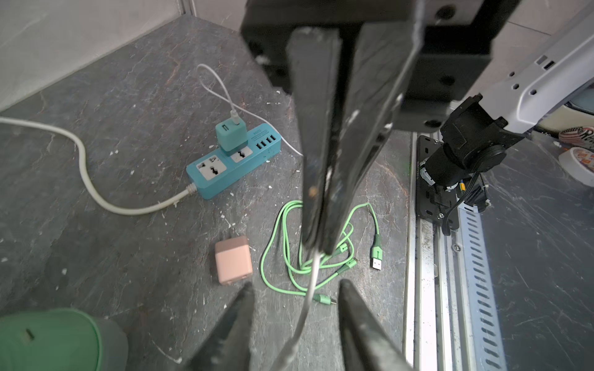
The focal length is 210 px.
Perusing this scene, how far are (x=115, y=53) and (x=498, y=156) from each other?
2.490 ft

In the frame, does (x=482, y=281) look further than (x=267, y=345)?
Yes

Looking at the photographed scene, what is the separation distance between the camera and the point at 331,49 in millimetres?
69

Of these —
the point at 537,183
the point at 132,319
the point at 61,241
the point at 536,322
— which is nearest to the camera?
the point at 132,319

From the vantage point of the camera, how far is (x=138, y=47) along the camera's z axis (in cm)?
49.7

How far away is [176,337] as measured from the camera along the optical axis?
0.753 feet

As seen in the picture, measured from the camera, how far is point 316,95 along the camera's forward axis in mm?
73

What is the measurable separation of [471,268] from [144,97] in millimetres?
644

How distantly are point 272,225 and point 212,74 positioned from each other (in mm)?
372

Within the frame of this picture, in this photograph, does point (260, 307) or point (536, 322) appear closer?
point (260, 307)

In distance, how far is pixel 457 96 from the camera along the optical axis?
0.095 meters

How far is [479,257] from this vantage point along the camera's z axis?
33.6 cm

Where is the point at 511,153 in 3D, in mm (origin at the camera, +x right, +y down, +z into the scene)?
(507, -51, 489)

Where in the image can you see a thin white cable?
(310,289)

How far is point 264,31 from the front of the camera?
78mm

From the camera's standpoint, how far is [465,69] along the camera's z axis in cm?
8.2

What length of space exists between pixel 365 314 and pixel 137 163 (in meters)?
0.388

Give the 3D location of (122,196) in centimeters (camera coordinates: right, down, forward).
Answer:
(-25.3, 2.7, 30.1)
